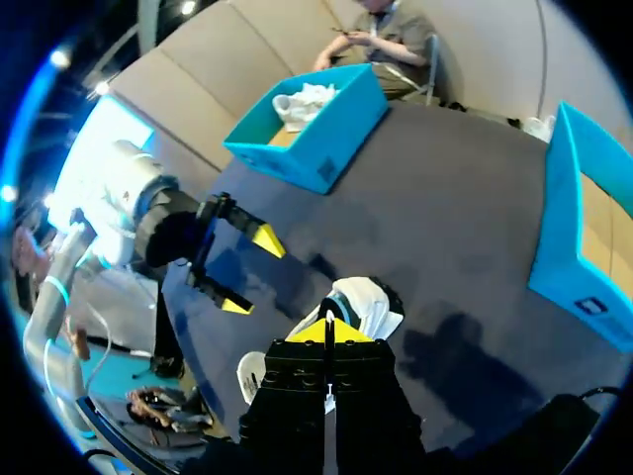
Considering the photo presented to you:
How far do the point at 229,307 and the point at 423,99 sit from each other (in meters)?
1.472

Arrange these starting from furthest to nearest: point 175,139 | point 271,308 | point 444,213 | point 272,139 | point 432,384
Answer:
point 175,139 → point 272,139 → point 271,308 → point 444,213 → point 432,384

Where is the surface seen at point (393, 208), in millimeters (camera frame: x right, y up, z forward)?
(108, 61, 346)

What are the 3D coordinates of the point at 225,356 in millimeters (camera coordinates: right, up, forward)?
(-254, -274, 402)

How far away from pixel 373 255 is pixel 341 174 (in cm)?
19.7

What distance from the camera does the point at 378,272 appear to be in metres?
0.319

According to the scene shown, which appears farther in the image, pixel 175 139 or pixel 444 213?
pixel 175 139

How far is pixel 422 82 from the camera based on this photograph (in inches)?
33.77

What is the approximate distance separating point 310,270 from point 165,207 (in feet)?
0.871

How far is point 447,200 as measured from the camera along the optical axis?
0.995ft

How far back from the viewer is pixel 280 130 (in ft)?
2.086

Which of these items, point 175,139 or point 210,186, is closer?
point 175,139

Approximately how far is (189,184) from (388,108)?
5.859 ft

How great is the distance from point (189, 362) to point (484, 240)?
0.800 meters

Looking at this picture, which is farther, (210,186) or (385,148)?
(210,186)

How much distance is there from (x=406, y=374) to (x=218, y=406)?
1.580 ft

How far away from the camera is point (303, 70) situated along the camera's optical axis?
1789 mm

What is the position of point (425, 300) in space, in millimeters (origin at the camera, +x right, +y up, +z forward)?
(137, -82, 270)

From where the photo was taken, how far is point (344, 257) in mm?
355

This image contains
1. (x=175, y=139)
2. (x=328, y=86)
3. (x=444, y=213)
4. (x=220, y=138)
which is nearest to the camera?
(x=444, y=213)

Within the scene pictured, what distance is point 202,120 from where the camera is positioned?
1.415m

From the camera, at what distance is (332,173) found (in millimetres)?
408

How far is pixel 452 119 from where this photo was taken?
34.9cm
